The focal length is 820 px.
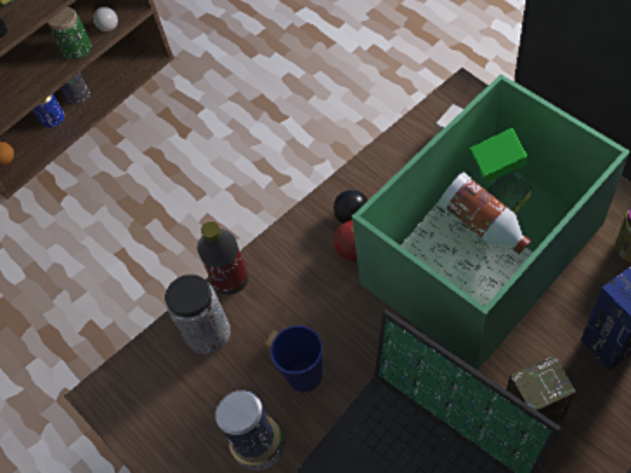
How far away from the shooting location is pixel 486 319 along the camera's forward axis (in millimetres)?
1180

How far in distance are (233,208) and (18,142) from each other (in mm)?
709

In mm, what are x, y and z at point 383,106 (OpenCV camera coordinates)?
(213, -402, 2542)

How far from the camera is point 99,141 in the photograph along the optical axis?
258.0 centimetres

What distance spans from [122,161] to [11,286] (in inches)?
18.78

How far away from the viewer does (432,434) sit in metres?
1.288

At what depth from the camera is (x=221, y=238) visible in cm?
136.2

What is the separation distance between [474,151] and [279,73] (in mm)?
1405

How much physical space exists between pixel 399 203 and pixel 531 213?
0.290 m

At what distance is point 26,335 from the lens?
225.7 centimetres

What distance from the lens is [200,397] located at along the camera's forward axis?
4.523ft

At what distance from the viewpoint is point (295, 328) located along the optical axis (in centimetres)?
130.3

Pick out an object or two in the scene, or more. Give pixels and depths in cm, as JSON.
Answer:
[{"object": "bottle", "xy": [484, 213], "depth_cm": 129.6}, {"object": "box", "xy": [543, 388], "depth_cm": 118.7}]

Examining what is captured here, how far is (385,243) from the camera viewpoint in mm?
1247

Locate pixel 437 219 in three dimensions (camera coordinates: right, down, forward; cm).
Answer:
(21.3, -3.0, 141.9)
